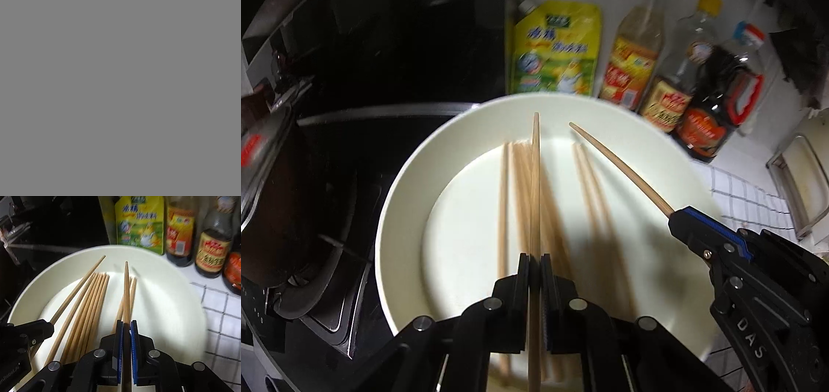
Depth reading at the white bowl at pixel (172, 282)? Roughly 21 cm
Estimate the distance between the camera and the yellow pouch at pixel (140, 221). Roughly 31 cm
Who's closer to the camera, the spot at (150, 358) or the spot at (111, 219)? The spot at (150, 358)
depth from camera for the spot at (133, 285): Roughly 26 cm
